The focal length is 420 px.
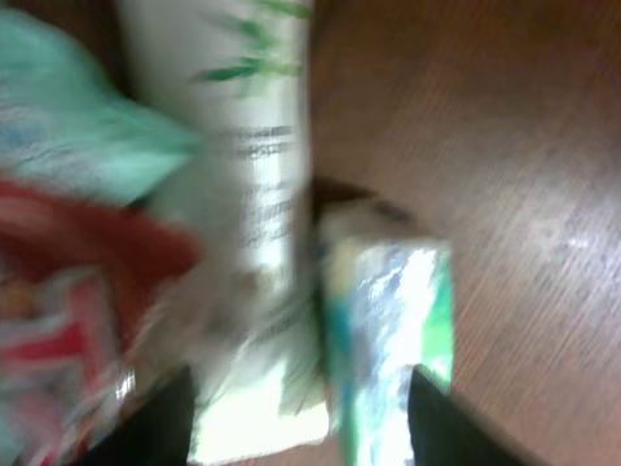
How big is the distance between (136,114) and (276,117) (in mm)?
41

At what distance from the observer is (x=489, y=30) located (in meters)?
0.139

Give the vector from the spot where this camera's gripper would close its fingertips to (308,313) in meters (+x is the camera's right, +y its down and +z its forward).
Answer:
(0.002, -0.011, 0.027)

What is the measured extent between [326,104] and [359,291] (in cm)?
6.7

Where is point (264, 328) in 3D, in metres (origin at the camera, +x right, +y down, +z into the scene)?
(-0.012, 0.025, 0.111)

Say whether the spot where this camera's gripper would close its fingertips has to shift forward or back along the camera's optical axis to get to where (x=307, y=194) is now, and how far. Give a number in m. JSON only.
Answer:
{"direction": "forward", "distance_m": 0.048}

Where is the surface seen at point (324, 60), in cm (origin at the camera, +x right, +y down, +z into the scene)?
(0.4, -5.5, 13.4)

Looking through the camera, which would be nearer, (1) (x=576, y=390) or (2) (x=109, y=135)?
(2) (x=109, y=135)

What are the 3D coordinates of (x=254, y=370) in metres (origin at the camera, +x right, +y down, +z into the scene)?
(-0.016, 0.038, 0.115)

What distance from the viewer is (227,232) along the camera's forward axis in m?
0.101

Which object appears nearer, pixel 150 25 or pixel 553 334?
pixel 150 25

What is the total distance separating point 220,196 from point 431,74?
86 millimetres

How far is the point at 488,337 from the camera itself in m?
0.168

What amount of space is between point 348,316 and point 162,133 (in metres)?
0.066

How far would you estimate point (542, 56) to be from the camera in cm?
14.3

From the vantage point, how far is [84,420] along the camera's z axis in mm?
99

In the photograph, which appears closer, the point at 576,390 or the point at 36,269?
the point at 36,269

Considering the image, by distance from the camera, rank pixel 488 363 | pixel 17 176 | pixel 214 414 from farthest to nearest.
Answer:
1. pixel 488 363
2. pixel 214 414
3. pixel 17 176

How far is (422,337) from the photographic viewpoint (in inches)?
4.21

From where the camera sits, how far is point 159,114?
106 millimetres

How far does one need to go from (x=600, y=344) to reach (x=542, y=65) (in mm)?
116

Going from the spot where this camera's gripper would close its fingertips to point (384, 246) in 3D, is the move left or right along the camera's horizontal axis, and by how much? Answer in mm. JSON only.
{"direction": "right", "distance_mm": 21}

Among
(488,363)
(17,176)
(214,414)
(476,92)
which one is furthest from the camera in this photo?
(488,363)

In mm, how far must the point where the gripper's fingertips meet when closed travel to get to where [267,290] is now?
24

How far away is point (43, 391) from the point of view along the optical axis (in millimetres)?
96

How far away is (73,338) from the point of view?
94mm

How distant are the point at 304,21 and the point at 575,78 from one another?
95 mm
